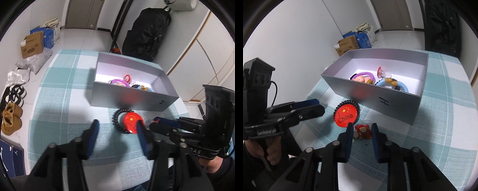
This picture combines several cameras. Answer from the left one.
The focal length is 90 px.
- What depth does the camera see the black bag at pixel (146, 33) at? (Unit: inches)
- 14.7 inches
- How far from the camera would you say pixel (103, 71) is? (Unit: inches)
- 8.3 inches
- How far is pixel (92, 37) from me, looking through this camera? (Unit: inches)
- 54.2 inches
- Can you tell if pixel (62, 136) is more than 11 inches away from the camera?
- No
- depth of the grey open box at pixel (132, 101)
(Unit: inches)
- 6.4 inches
